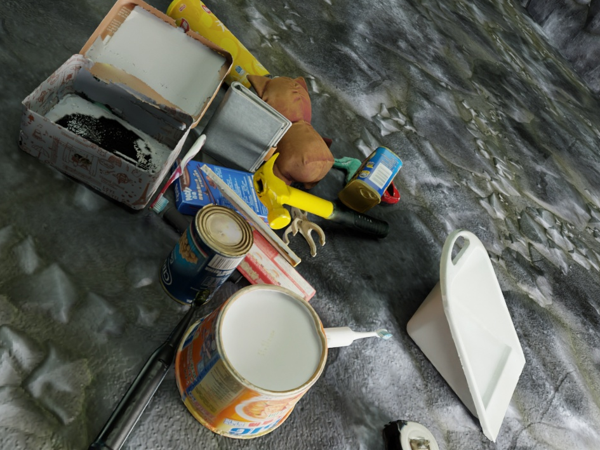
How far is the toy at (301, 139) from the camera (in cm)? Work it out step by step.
Edges: (277, 76), (311, 188)
Physical size ≈ 19.1 cm
Size in pixels = √((311 − 277)² + (188 − 76)²) = 117 px
Focal length ≈ 580 px
Depth = focal length × physical size ÷ size in pixels = 580 × 19.1 ÷ 117 = 94.7 cm
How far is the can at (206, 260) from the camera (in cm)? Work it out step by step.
Edges: (237, 213), (174, 300)
Physical size ≈ 12.7 cm
Size in pixels = √((237 − 174)² + (300 − 213)²) = 107 px
Depth = focal length × physical size ÷ size in pixels = 580 × 12.7 ÷ 107 = 68.8 cm
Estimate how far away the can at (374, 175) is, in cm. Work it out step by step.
Edges: (393, 152), (351, 208)
Physical size ≈ 11.8 cm
Size in pixels = √((393 − 351)² + (208 − 152)²) = 70 px
Depth = focal length × physical size ÷ size in pixels = 580 × 11.8 ÷ 70 = 97.8 cm
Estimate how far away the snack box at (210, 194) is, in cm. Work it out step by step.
Edges: (175, 202), (267, 210)
Physical size ≈ 13.3 cm
Size in pixels = √((267 − 175)² + (210 − 202)²) = 92 px
Depth = focal length × physical size ÷ size in pixels = 580 × 13.3 ÷ 92 = 83.8 cm
